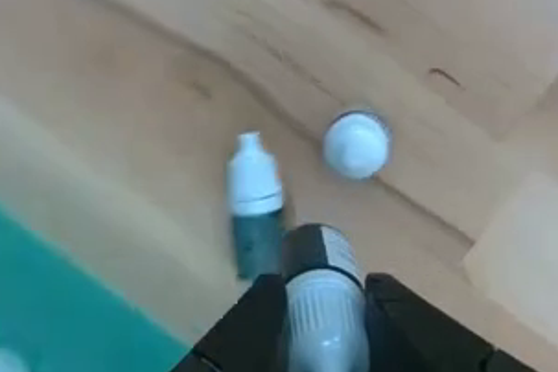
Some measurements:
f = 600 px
<question>Give me the depth of the cap located at x=358, y=137.</question>
<answer>6.3 in</answer>
<question>How far should the jaws open to grab the cap located at x=358, y=137?</question>
<answer>0.7 in</answer>
